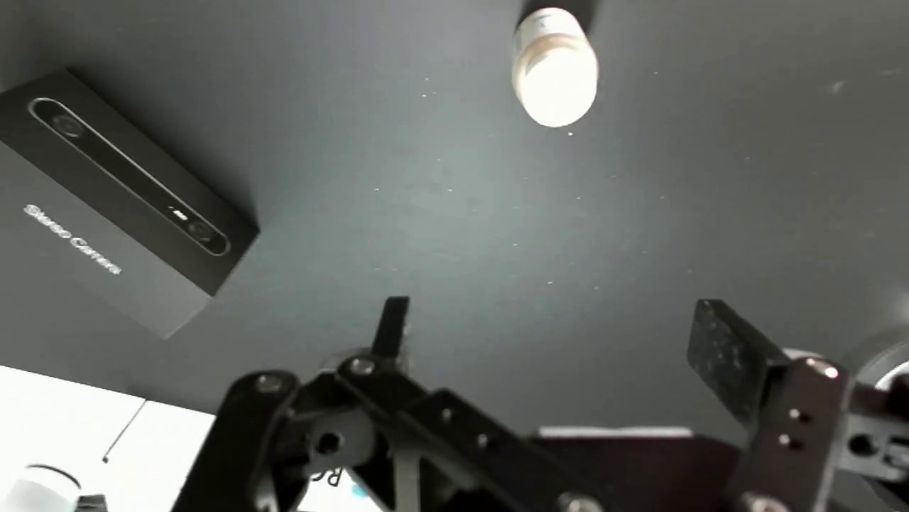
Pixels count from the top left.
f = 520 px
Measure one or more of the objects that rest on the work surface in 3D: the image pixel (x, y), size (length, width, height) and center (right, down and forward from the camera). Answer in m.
white bottle: [555, 68]; [0.047, 0.047, 0.111]; [0.062, -0.130, 0.338] m

